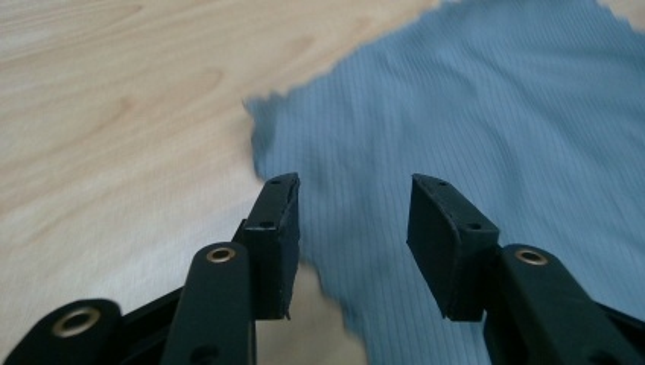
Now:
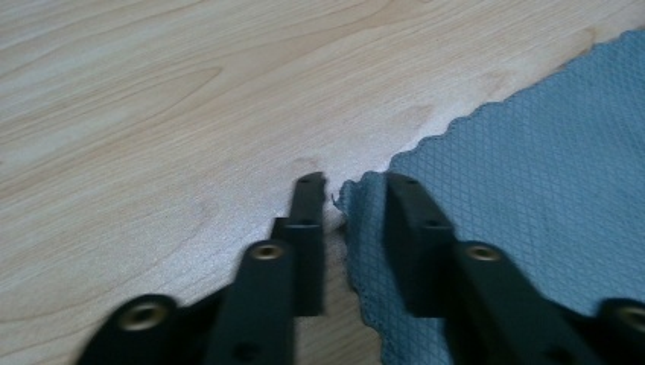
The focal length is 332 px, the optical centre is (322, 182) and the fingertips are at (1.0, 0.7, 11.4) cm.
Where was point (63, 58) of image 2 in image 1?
out of view
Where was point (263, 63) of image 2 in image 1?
[180, 4]
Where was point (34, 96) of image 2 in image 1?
out of view
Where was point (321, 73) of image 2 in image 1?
[228, 13]
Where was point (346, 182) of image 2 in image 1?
[253, 98]
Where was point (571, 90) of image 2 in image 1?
[421, 38]
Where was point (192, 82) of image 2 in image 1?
[114, 15]
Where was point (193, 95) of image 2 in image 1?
[115, 24]
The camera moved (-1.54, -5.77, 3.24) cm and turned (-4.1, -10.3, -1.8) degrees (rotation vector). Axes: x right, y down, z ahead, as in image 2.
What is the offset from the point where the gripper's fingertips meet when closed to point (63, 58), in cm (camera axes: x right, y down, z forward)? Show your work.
In image 1: out of view, so can't triangulate
Depth by eye ≈ 15.9 cm
Right of the camera ≈ -12.6 cm
Down from the camera ≈ -6.0 cm
From the fingertips = (right, down, depth) - fingertips = (-12.6, -6.0, 15.9) - (1.0, 0.7, 11.4) = (-13.6, -6.7, 4.5) cm
Between the fingers? no
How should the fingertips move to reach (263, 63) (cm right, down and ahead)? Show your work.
In image 1: (180, 4)
Lens distortion: small
With the camera's turn undone = (180, 4) rotated by (4.1, 10.3, 1.8) degrees = (248, -20)
Shift in y = -20 - 63 = -83 px
Pixels from centre = -20 - 182 = -202 px
Depth = (focal length × move down - pixels from centre × move ahead) / shift = (332 × (-5.77) - (-202) × 3.24) / (-83) = (-1915.64 - (-654.48)) / (-83) = -1261.16 / (-83) = 15.2 cm
Right of the camera = (x - centre x) × depth / focal length = (263 - 322) × 15.2 / 332 = -2.7 cm
Down from the camera = (y - centre y) × depth / focal length = (63 - 182) × 15.2 / 332 = -5.4 cm
From the fingertips = (right, down, depth) - fingertips = (-2.7, -5.4, 15.2) - (1.0, 0.7, 11.4) = (-3.7, -6.1, 3.8) cm
Between the fingers? no
